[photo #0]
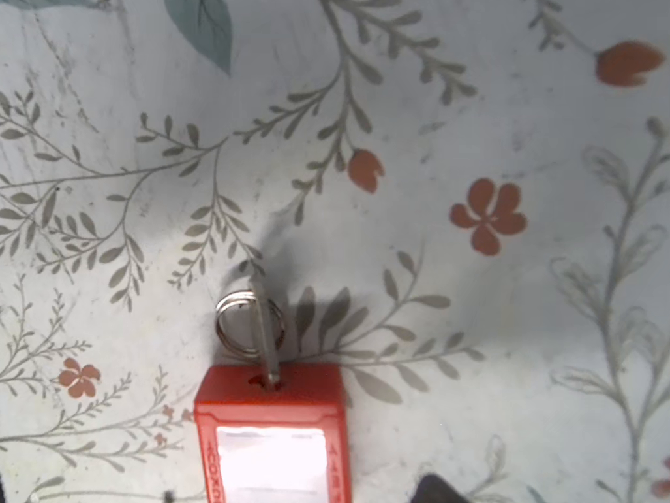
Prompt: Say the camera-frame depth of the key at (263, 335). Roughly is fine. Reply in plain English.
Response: 12 centimeters, roughly.

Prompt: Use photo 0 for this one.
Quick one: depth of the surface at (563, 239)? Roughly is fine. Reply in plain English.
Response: Around 13 centimeters.

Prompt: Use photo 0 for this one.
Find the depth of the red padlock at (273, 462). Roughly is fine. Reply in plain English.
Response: Around 11 centimeters.

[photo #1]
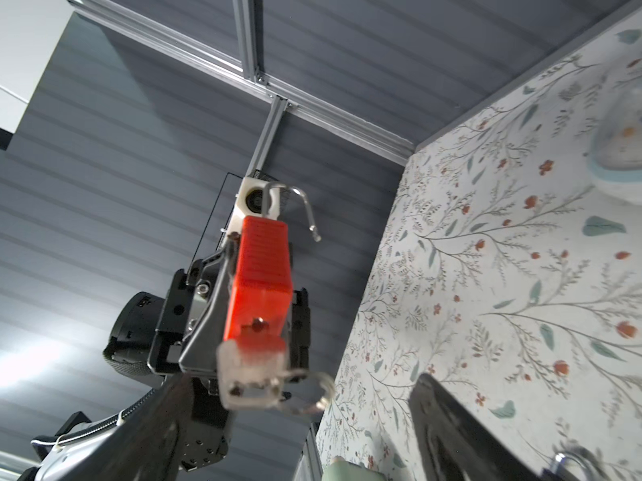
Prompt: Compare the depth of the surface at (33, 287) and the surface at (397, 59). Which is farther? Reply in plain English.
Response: the surface at (33, 287)

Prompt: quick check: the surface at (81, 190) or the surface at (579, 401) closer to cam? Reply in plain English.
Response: Closer: the surface at (579, 401)

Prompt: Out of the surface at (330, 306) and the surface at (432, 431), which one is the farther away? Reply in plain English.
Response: I'd go with the surface at (330, 306).

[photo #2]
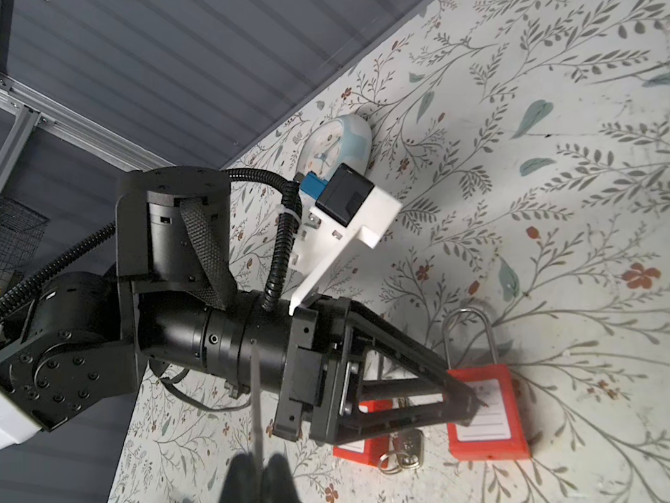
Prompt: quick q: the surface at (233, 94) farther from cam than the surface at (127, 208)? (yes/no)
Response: yes

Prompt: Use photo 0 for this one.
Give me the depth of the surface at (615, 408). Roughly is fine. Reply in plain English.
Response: About 13 centimeters from the camera.

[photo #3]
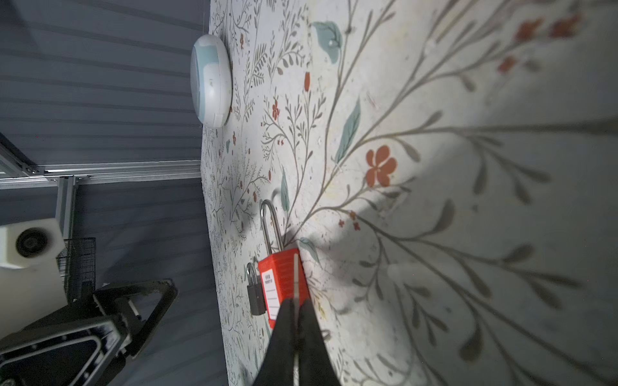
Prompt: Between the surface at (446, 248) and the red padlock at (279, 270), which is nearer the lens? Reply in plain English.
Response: The surface at (446, 248) is closest.

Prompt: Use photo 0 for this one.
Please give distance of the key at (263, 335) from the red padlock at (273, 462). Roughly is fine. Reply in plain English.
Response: Roughly 3 centimeters.

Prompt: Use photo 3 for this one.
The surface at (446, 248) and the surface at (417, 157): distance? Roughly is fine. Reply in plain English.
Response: Straight line: 3 centimeters.

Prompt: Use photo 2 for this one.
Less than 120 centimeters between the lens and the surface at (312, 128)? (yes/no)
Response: yes

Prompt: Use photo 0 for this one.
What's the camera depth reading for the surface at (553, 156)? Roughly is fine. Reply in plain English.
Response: Estimated at 12 centimeters.

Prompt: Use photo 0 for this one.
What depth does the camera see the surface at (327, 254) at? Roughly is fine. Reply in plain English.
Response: Looks like 12 centimeters.

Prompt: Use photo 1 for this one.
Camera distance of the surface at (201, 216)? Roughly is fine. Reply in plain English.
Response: Its depth is about 67 centimeters.

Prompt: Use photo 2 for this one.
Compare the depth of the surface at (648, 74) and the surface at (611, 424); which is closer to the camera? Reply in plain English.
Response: The surface at (611, 424) is closer.

